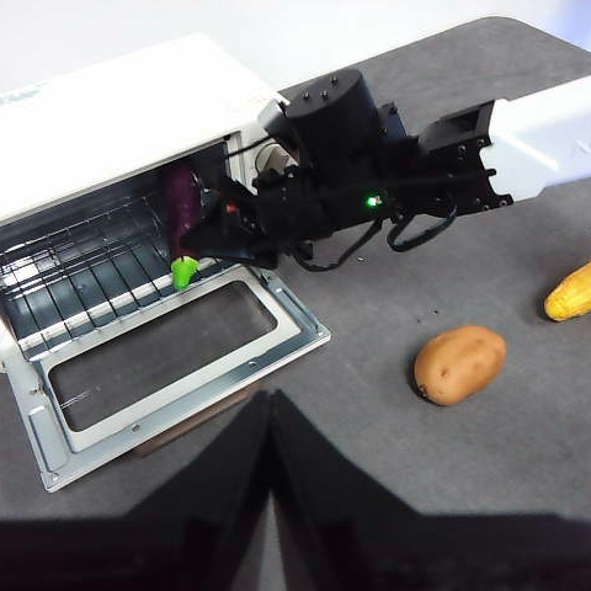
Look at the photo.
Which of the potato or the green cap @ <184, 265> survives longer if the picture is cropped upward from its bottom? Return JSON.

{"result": "the green cap"}

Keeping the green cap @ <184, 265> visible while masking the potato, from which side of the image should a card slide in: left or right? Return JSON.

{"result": "right"}

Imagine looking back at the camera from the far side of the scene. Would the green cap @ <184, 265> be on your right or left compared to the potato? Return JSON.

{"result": "right"}

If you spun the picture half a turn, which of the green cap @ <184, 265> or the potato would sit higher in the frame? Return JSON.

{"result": "the potato"}

